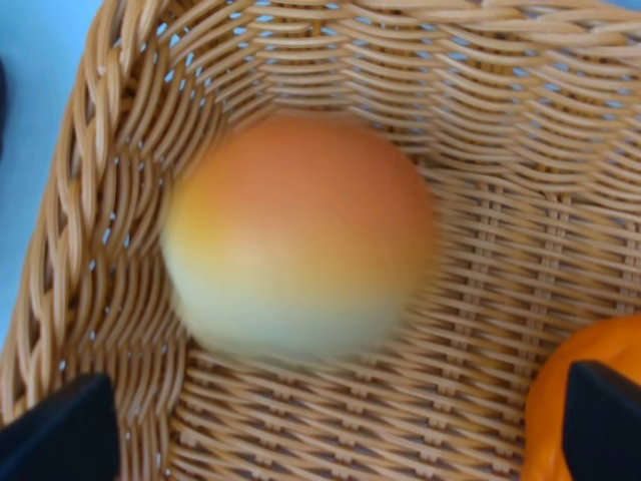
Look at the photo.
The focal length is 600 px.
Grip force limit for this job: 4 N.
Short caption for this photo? Round fruit in a wicker basket
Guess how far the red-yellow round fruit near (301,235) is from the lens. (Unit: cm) 14.8
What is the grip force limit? The grip force limit is 4 N.
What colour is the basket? The basket is light brown.
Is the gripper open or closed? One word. Open
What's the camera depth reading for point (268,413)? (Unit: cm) 21.1
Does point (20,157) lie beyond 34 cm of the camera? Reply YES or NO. NO
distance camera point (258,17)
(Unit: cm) 16.6
